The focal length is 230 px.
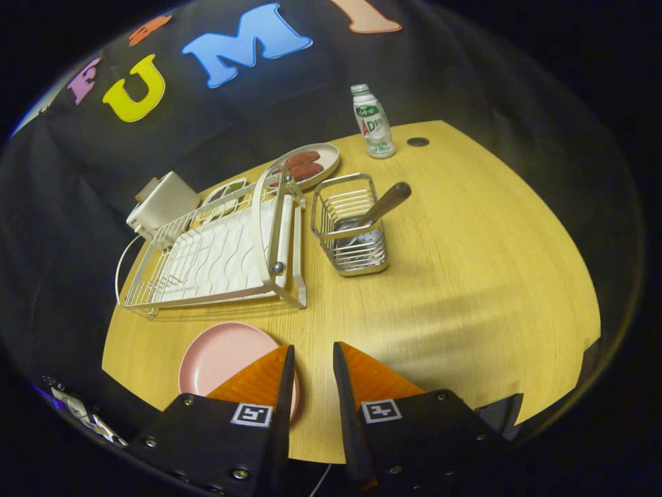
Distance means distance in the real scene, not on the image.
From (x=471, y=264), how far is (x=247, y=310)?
12.38 inches

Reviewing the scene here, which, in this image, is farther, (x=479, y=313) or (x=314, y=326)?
(x=314, y=326)

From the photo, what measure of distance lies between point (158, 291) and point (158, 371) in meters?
0.224

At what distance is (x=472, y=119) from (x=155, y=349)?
1.148 meters

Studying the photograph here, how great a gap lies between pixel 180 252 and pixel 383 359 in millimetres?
525

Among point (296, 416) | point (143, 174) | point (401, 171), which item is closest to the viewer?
point (296, 416)

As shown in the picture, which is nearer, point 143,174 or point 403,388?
point 403,388

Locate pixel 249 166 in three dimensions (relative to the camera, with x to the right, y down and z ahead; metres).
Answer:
(-0.269, -0.323, 0.681)

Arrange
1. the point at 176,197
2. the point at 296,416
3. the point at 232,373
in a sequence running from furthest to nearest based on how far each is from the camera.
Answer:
the point at 176,197 → the point at 232,373 → the point at 296,416

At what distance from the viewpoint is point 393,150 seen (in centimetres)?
44.3

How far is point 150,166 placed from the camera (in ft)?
1.936

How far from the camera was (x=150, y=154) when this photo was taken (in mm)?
553

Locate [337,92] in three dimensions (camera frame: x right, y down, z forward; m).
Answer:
(0.031, -0.504, 0.491)

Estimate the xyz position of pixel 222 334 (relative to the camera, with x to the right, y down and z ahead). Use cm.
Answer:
(-15.2, 13.9, 27.2)

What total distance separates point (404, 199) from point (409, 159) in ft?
1.145

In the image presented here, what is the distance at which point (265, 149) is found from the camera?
2.092 feet

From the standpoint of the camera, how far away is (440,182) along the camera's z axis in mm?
353

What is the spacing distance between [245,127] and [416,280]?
665 millimetres

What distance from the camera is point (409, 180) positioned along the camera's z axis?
0.383m

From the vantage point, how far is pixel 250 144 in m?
0.617

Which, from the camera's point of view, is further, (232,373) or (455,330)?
(232,373)

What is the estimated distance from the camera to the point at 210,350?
0.264 m

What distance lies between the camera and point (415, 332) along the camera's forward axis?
213mm
